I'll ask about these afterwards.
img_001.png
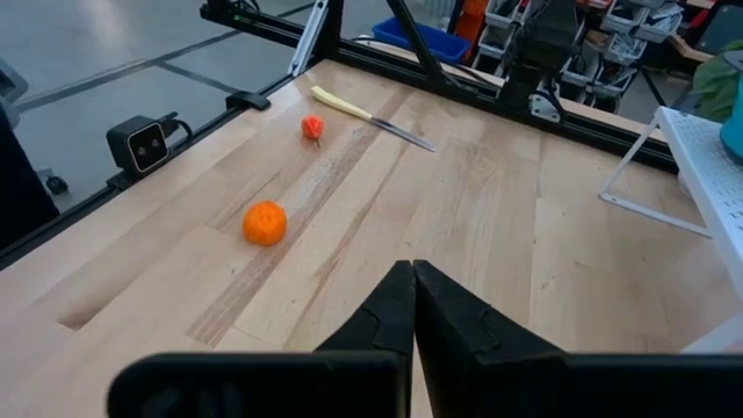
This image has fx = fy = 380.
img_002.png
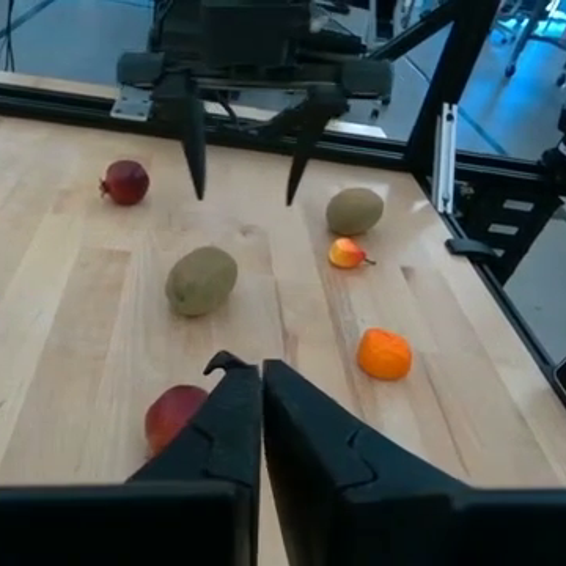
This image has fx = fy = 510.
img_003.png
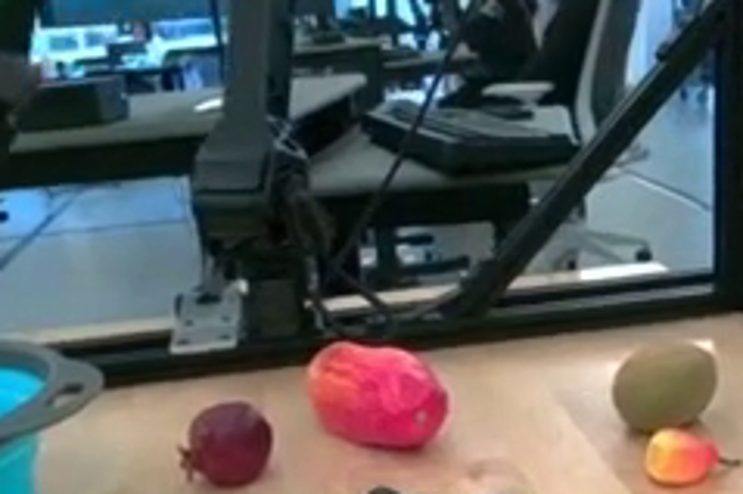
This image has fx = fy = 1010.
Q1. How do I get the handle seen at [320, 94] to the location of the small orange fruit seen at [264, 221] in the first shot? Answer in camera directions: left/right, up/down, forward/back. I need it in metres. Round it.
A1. 0.02 left / 0.19 down / 0.23 back

